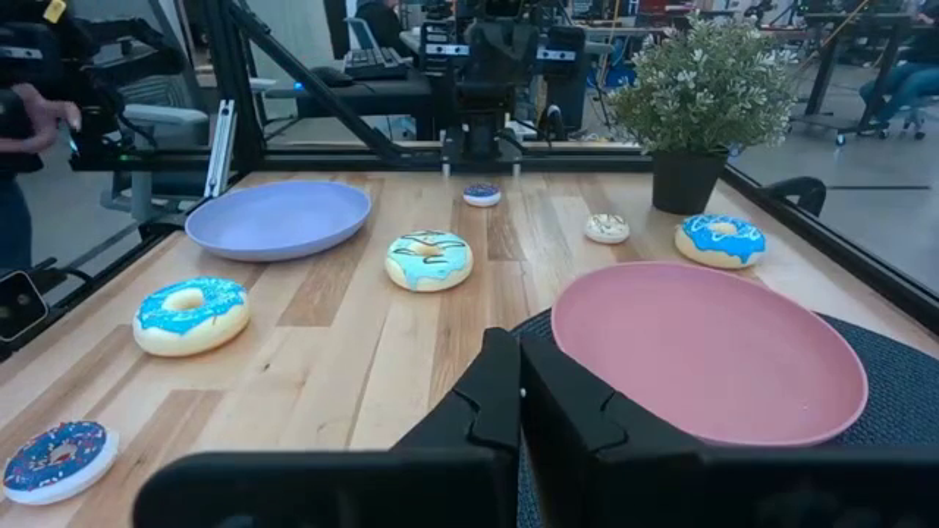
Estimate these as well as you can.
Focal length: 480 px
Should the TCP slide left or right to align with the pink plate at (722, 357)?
Right.
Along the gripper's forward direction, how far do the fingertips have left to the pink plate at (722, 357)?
About 0.195 m.
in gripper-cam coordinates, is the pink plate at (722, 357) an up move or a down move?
Down.
